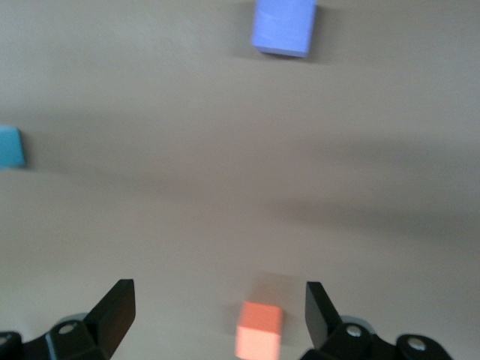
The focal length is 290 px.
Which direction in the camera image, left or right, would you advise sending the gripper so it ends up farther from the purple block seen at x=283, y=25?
left
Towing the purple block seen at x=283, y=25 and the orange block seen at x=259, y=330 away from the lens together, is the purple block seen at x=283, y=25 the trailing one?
yes
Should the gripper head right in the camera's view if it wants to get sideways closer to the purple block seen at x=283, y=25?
yes
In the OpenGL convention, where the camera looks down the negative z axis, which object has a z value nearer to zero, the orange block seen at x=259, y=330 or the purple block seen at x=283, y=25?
the purple block
